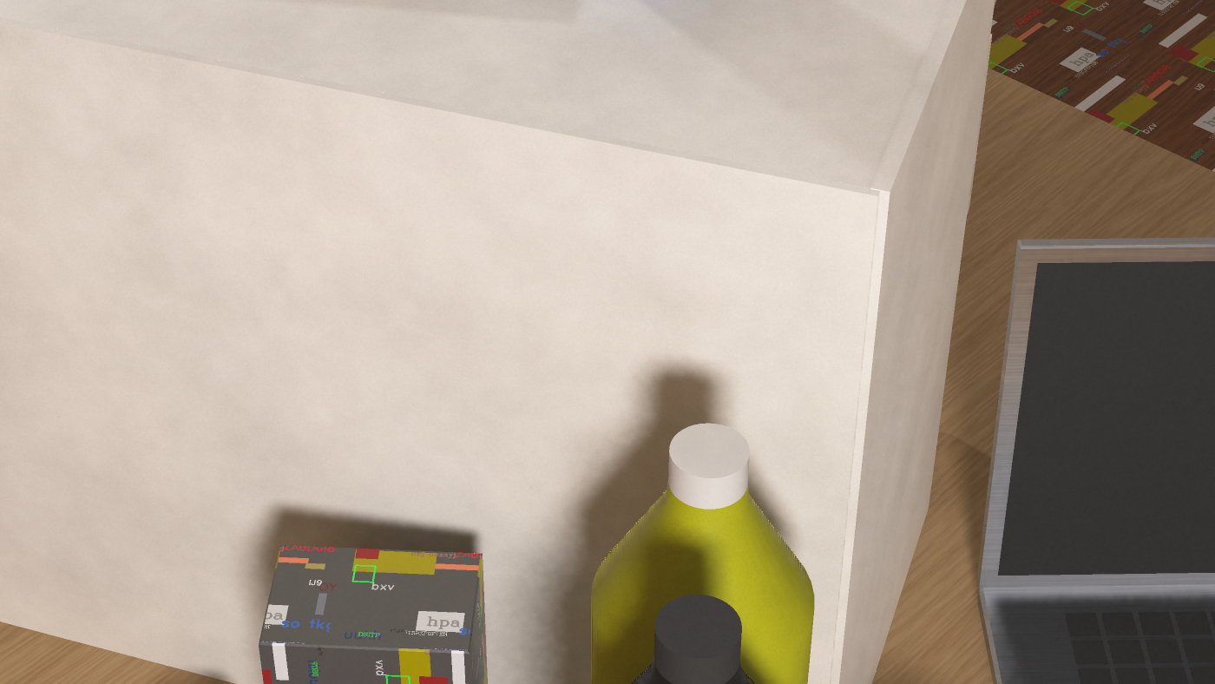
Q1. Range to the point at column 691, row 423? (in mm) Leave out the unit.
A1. 991

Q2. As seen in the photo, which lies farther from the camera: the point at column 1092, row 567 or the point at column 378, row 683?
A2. point at column 1092, row 567

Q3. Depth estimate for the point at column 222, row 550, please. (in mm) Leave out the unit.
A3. 1142

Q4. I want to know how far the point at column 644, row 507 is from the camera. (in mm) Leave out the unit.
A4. 1031

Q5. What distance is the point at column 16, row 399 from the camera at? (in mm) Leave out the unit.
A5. 1121

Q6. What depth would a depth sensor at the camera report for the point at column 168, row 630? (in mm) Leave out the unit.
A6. 1196

